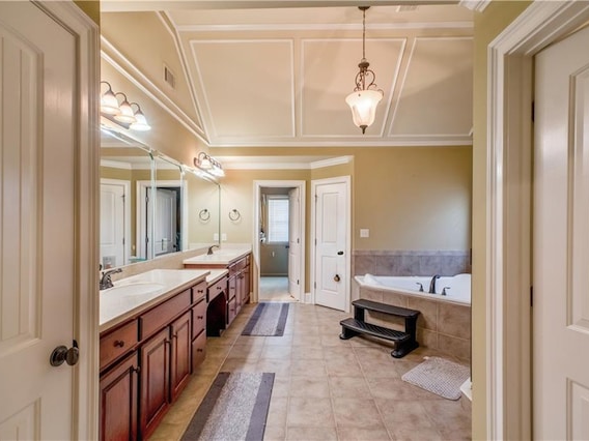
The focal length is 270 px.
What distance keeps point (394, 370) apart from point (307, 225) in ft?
8.27

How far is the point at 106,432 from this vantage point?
124cm

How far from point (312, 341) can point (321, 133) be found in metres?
2.77

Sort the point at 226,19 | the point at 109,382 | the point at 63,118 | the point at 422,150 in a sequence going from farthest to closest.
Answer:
the point at 422,150 > the point at 226,19 > the point at 109,382 > the point at 63,118

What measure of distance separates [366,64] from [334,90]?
1.16 m

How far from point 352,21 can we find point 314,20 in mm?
362

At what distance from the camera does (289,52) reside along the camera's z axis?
293 centimetres

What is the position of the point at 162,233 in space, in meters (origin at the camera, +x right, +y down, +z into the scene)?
(-1.33, 0.13, 2.73)

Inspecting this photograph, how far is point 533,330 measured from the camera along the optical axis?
106 cm

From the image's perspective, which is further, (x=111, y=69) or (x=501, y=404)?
(x=111, y=69)

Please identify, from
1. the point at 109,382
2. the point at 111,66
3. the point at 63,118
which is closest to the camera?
the point at 63,118

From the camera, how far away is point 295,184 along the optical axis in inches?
178

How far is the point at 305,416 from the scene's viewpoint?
1.86m

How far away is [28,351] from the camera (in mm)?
834

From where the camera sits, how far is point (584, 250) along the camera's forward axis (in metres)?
0.91

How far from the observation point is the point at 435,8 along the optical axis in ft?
8.16

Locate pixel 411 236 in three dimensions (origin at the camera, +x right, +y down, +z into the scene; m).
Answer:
(1.72, 0.24, 4.01)

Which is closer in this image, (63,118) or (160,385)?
(63,118)

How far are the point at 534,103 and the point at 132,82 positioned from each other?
8.52 feet

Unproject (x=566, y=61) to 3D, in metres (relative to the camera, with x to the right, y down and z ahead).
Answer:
(0.96, -0.56, 0.95)

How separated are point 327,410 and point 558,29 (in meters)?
2.34

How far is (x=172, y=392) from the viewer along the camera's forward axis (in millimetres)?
1866

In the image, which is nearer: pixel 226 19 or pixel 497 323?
pixel 497 323
